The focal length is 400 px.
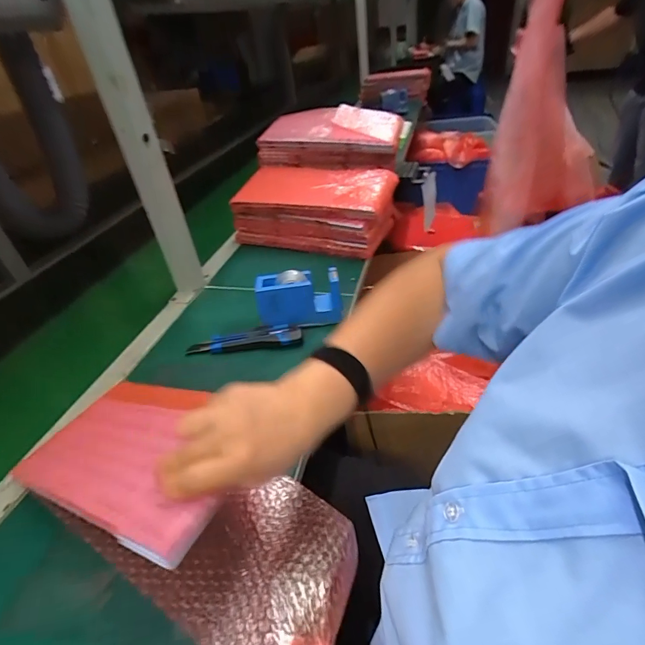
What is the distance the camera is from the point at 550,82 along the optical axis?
1.46 meters

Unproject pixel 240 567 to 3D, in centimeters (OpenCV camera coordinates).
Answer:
(-7.4, 22.2, 36.3)

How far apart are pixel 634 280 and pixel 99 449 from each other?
1.625 ft

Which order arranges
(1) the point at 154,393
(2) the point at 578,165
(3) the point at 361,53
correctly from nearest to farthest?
(1) the point at 154,393 < (2) the point at 578,165 < (3) the point at 361,53

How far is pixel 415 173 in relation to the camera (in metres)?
1.12

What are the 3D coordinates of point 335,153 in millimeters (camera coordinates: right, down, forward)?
(31, -388, 920)

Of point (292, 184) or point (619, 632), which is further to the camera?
point (292, 184)

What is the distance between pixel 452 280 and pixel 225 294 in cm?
47.6

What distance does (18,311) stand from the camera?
1.03 meters

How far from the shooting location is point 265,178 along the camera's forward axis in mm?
911

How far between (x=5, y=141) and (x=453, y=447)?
1237mm

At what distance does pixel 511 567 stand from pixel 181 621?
0.28 meters

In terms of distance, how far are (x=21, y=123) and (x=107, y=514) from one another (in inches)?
40.17

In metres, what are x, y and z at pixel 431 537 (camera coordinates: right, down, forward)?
(0.069, 0.137, 0.257)

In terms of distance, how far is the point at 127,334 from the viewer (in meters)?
0.89

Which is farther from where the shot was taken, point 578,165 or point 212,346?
point 578,165

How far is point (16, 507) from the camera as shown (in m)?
0.44

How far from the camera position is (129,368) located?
0.60m

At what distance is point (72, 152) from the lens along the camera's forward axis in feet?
3.48

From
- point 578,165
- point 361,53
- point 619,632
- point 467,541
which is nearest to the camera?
point 619,632

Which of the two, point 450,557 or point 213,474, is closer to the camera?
point 450,557

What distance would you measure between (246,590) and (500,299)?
0.33 meters

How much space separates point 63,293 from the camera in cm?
108.5
